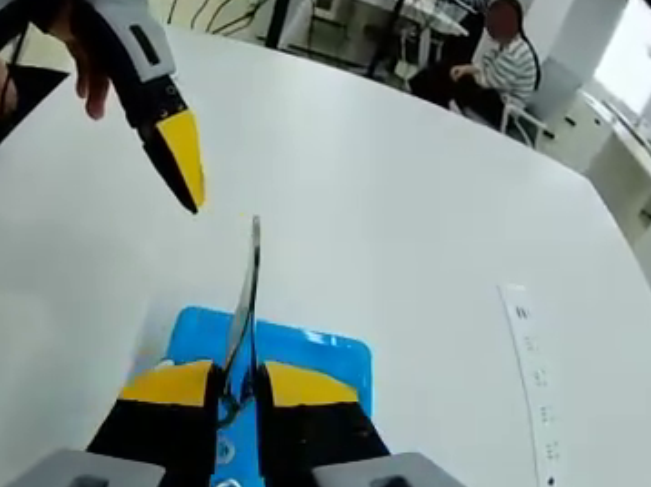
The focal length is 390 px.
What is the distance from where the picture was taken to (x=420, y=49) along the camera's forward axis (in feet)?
6.582

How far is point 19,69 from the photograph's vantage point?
0.631 metres

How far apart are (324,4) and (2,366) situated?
371.5cm

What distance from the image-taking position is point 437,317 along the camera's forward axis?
1.174ft

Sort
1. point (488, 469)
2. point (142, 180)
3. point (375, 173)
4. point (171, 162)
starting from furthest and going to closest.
point (375, 173) → point (142, 180) → point (488, 469) → point (171, 162)

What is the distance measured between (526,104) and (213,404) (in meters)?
2.252

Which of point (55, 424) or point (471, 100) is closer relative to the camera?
point (55, 424)

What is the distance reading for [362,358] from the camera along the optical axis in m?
0.237

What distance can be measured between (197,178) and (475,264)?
1.177 ft

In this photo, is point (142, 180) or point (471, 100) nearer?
point (142, 180)

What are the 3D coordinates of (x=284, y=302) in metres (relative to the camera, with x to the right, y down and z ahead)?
(-0.032, 0.047, 0.305)

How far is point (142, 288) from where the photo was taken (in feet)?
0.854

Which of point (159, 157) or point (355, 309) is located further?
point (355, 309)

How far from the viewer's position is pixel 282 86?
547mm

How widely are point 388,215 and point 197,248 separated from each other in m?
0.219

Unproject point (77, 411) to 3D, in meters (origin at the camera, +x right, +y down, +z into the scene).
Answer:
(-0.144, 0.111, 0.185)

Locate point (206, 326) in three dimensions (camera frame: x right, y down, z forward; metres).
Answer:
(-0.069, 0.051, 0.218)

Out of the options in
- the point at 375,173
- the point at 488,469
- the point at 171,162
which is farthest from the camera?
the point at 375,173

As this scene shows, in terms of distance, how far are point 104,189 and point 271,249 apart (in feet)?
0.527

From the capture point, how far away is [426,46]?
6.501 feet

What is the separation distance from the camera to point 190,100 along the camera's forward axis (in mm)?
435

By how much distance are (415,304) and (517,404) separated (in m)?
0.153

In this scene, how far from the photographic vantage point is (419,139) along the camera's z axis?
1.942 ft
